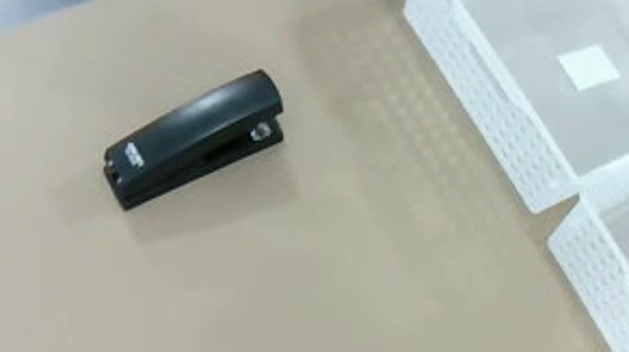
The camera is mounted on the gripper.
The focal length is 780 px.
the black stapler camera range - 46.7 cm
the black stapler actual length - 11.7 cm
